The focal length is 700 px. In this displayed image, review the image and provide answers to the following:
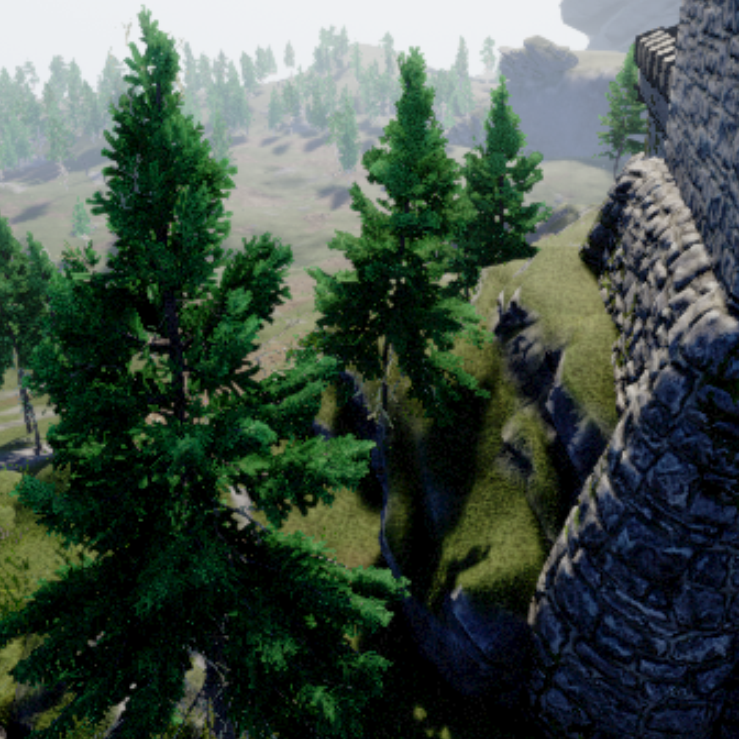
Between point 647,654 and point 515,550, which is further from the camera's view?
point 515,550

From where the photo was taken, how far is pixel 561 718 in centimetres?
1367

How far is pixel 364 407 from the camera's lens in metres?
22.2

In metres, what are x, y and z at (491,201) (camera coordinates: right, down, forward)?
(6.10, -8.59, 34.43)

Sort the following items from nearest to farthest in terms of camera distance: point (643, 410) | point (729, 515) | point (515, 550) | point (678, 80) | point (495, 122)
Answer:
1. point (729, 515)
2. point (643, 410)
3. point (515, 550)
4. point (678, 80)
5. point (495, 122)

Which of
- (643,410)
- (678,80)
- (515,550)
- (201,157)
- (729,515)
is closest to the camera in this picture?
(201,157)

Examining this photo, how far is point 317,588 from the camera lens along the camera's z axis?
923 centimetres

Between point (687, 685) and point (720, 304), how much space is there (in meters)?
6.07

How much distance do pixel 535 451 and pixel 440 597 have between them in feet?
12.3

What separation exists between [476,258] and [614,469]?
23.2 m

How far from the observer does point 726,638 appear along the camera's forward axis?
1207cm

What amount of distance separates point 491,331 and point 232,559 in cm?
1207

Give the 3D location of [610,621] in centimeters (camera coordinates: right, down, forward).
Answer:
(390, 393, 1253)

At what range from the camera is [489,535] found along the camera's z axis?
15870 mm

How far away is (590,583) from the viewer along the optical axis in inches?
502

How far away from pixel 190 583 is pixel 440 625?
8.02 m

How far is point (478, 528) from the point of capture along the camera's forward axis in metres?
16.2

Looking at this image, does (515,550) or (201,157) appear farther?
(515,550)

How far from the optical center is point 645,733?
12900mm

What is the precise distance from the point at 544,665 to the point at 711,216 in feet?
28.1

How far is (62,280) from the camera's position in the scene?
25.3ft

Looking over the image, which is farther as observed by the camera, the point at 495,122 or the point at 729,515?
the point at 495,122

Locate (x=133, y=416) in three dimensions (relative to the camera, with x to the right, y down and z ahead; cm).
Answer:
(-286, 50, 862)
